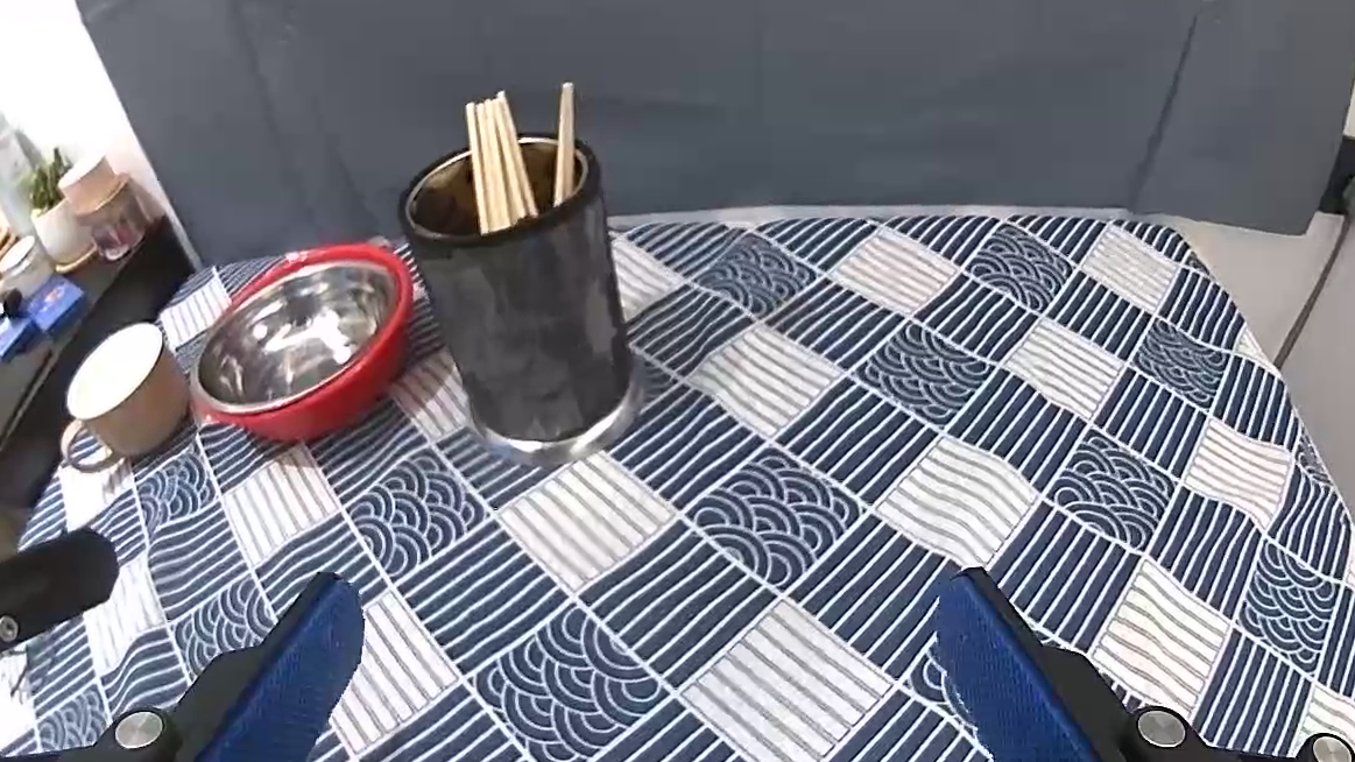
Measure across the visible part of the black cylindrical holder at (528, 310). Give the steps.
True size ≈ 9.7 cm
Opposite edges: (437, 320), (616, 288)
Size in pixels = √((616 − 437)² + (320 − 288)²) = 182 px
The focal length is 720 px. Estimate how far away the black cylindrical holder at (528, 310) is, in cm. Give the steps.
Distance = focal length × true size / size in pixels = 720 × 9.7 / 182 = 38.4 cm
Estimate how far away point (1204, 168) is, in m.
0.465
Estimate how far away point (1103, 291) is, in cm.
47.1
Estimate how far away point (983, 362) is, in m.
0.439
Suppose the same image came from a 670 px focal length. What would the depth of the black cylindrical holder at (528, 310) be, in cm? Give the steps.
Distance = focal length × true size / size in pixels = 670 × 9.7 / 182 = 35.7 cm
